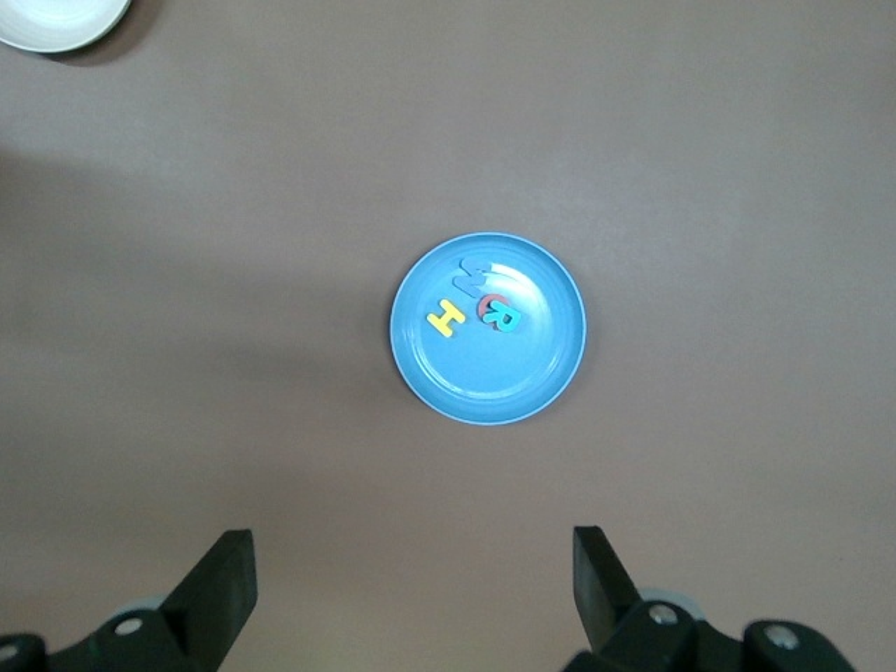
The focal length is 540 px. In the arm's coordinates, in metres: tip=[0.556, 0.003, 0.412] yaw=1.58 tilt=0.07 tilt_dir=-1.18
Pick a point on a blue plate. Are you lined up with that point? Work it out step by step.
Blue plate: at (486, 328)
Where the gripper would land: (463, 339)
Offset right in the picture ≈ 0.024 m
Offset up in the picture ≈ 0.012 m
Picture right, in the arm's axes = (cos(yaw), sin(yaw)) = (cos(1.58), sin(1.58)) = (-0.009, 1.000)
Picture up, in the arm's axes = (-sin(yaw), cos(yaw)) = (-1.000, -0.009)
Move = offset right * picture right + offset up * picture up = 0.024 * (-0.009, 1.000) + 0.012 * (-1.000, -0.009) = (-0.012, 0.024) m
Goal = tip + move = (0.556, 0.003) + (-0.012, 0.024) = (0.544, 0.027) m
Length of the move = sqrt((-0.012)^2 + 0.024^2) = 0.027 m
Lined up (within 0.02 m)? 0.027 >= 0.02, so no
